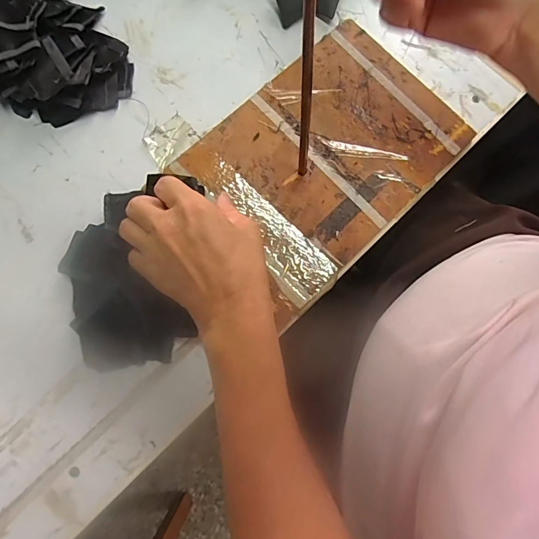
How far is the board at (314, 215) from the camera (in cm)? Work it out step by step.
Edge pixels: (276, 296), (470, 127)
Physical span ~ 24.7 cm
Span in pixels = sqrt((470 - 276)**2 + (296 - 127)**2) = 257 px
Focal length ~ 400 px
Distance from the camera = focal length * physical span / span in pixels = 400 * 24.7 / 257 = 38.4 cm
